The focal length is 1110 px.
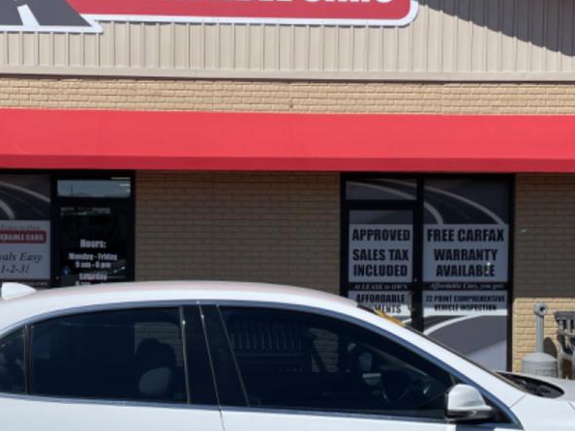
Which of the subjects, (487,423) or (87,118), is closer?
(487,423)

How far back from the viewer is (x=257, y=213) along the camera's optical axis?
12.5 m

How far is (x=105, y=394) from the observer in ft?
13.4

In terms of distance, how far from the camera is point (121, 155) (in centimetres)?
1121

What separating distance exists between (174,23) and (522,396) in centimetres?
900

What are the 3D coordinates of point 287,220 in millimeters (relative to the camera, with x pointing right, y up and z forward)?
(2, -64, 12511)

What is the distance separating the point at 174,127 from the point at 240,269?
1.78 meters

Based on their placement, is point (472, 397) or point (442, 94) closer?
point (472, 397)

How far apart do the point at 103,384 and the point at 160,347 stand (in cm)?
26

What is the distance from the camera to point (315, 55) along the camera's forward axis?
1268cm

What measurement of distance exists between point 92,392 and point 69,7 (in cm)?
903

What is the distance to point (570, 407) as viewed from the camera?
4304 millimetres

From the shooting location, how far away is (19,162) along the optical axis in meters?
11.1

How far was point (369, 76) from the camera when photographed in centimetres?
1269

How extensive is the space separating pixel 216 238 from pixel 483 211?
3.10 meters

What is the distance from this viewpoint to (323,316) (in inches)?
170

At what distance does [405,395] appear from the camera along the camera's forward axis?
4.21m

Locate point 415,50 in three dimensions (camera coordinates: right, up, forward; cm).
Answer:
(145, 186, 1281)

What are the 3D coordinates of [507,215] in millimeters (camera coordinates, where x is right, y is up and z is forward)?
(2531, -3, 12920)

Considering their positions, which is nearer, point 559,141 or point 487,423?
point 487,423

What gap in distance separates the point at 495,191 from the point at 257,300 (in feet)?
29.4
